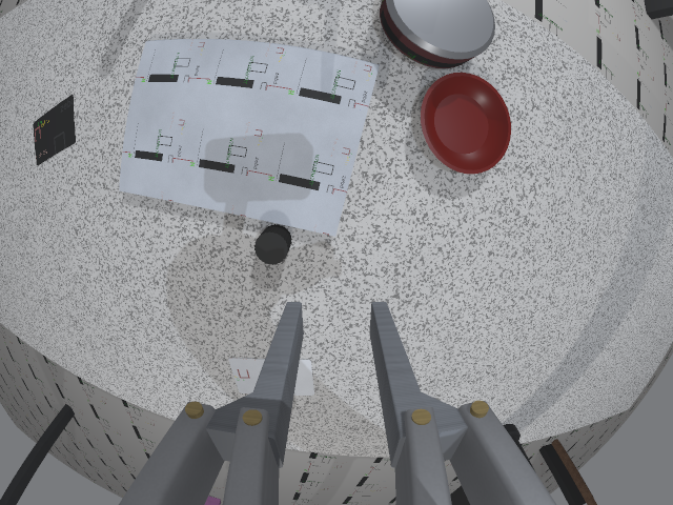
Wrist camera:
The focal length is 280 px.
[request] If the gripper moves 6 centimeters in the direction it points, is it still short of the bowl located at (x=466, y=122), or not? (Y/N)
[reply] Y
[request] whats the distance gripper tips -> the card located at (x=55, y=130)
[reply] approximately 34.2 centimeters
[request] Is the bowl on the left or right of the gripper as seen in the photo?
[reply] right
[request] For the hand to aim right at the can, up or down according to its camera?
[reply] up
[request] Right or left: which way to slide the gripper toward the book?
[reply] left
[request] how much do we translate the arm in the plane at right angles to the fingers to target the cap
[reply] left: 4.5 centimeters; up: 0.2 centimeters
